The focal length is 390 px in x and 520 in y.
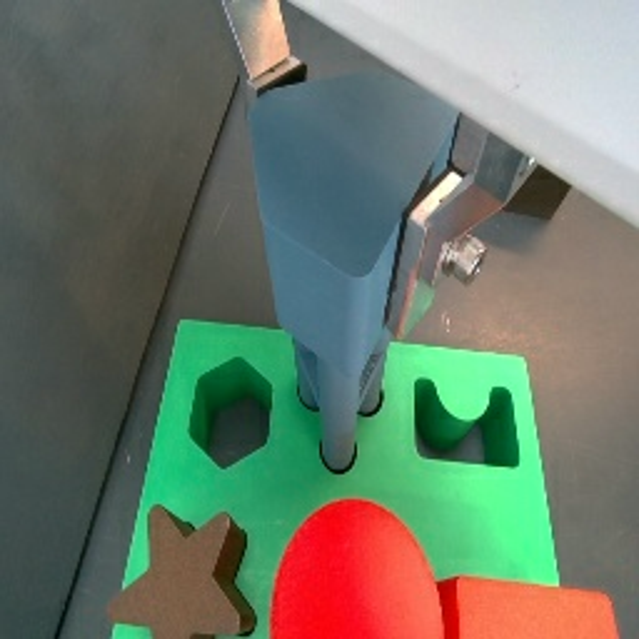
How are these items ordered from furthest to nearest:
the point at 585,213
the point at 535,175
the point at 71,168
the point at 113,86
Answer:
the point at 585,213 → the point at 535,175 → the point at 113,86 → the point at 71,168

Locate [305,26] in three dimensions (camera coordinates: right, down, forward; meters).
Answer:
(-0.008, -0.268, 0.468)

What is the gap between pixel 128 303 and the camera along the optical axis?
0.971ft

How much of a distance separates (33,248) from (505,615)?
30.4cm

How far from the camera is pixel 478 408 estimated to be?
242mm

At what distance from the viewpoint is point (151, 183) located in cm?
32.4

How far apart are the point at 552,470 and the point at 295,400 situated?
0.627 ft

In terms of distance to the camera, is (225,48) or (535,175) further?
(225,48)

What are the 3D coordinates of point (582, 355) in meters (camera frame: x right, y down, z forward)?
(0.218, 0.020, 0.311)

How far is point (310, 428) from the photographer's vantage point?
9.28 inches

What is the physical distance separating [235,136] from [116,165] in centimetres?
13.1

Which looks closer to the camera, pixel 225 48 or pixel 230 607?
pixel 230 607

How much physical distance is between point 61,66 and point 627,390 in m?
0.47

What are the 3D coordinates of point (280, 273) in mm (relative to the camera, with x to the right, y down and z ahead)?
(-10, -12, 127)

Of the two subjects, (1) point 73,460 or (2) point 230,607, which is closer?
(2) point 230,607

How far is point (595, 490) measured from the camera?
0.895ft

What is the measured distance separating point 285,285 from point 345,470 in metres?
0.12

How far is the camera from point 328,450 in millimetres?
214

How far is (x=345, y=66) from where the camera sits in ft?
1.45

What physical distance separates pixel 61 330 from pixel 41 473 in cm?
6.8

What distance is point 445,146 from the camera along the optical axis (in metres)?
0.13

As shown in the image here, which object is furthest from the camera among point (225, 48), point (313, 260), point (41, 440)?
point (225, 48)

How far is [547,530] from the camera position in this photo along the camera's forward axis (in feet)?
0.71
